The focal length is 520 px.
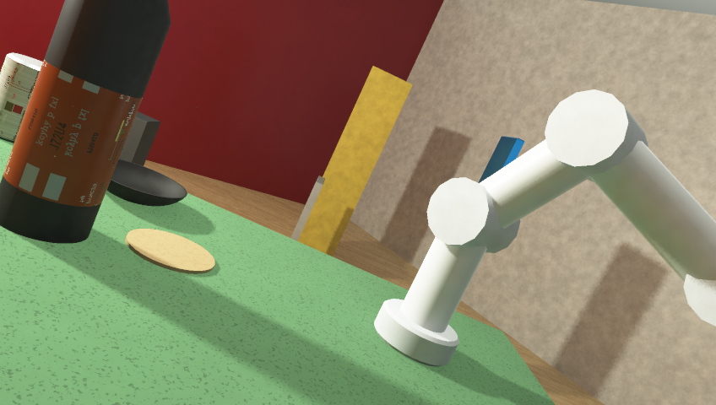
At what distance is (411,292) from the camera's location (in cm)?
63.2

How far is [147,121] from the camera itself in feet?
6.717

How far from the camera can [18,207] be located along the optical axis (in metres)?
0.469

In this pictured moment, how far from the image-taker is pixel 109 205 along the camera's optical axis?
64.2cm

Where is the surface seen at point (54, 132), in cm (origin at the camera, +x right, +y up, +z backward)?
(-26.9, 6.2, -45.9)

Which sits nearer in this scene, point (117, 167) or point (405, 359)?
point (405, 359)

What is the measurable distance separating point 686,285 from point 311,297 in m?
0.413

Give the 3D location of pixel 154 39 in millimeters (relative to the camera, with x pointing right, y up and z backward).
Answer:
(-188, 151, -478)

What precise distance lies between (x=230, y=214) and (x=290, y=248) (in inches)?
4.65

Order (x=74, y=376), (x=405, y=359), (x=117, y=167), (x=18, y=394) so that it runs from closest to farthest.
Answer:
(x=18, y=394) → (x=74, y=376) → (x=405, y=359) → (x=117, y=167)

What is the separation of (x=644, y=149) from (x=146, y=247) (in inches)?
20.90

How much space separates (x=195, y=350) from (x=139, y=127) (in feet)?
5.983

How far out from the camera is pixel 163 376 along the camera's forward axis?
37.2cm

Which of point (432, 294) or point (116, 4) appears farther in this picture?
point (432, 294)

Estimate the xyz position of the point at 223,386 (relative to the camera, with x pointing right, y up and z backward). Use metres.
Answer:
(-0.103, -0.140, -0.393)

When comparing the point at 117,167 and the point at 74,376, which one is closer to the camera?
the point at 74,376

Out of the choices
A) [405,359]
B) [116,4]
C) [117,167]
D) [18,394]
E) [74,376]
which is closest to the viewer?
[18,394]

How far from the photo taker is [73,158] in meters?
0.469

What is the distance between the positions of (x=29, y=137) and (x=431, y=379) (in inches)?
18.41

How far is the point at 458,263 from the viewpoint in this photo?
1.979 ft

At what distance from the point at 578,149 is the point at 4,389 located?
1.651 ft

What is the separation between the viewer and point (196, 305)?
0.496 m

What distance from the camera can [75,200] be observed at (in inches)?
19.10
